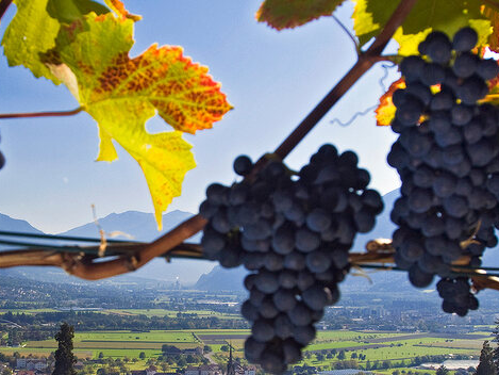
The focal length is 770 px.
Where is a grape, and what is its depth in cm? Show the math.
Position in the image: (450, 167)
Endpoints: (444, 33), (450, 312)
Size in pixels = sqrt((450 - 444)^2 + (312 - 33)^2) = 279 px
Real size: about 18.0 cm
Distance = focal length * real size / size in pixels = 770 * 18.0 / 279 = 49.7 cm
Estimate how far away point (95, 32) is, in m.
0.538
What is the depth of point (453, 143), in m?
0.487
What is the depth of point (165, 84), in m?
0.558
